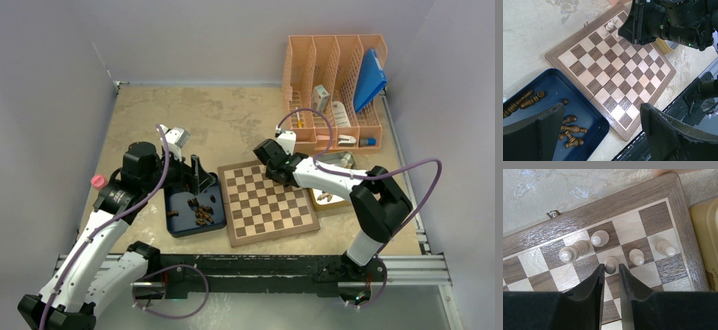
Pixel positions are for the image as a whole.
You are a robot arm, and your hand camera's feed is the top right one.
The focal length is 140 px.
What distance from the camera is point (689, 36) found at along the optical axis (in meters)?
0.23

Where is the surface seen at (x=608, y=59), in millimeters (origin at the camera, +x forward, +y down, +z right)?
(382, -56, -5)

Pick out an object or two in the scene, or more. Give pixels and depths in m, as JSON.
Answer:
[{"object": "blue tray", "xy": [549, 82], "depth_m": 0.330}]

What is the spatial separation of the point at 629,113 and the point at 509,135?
1.085 feet

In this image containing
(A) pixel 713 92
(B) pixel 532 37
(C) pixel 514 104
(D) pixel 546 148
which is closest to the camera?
(D) pixel 546 148

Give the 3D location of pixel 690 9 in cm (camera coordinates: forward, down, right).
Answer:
(18.0, -9.0, 10.1)

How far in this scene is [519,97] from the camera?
0.29 metres

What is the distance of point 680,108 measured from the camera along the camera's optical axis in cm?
48.4

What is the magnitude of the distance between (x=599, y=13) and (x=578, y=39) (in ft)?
0.41

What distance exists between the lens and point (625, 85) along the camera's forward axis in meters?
0.39

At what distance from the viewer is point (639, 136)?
0.40m

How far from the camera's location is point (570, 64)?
33.8 cm

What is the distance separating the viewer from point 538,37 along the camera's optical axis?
344 mm

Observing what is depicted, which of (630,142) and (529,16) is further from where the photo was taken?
(630,142)

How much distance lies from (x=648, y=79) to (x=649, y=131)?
0.32 m

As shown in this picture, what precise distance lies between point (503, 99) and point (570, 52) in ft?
0.56

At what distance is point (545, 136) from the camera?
0.338ft

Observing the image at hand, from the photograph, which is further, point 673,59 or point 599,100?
point 673,59
